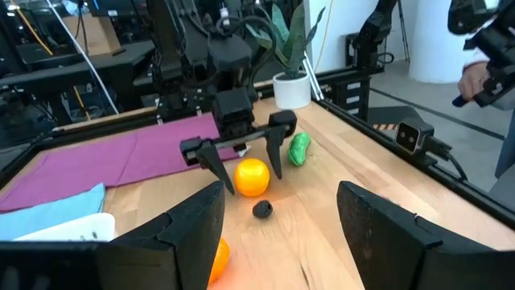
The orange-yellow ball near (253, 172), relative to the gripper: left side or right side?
The orange-yellow ball near (253, 172)? left.
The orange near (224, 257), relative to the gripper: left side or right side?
The orange near (224, 257)? left.
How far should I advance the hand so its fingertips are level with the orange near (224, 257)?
12.2 centimeters more.
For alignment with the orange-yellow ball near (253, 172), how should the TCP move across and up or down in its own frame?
It's 2.1 centimeters to the left and 10.7 centimeters down.
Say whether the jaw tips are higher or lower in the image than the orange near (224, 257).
The jaw tips are higher in the image.
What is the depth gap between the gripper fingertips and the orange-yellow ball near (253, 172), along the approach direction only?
24.5 centimeters or so.
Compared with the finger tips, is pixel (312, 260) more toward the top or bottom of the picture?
Pixel (312, 260) is nearer the bottom of the picture than the finger tips.
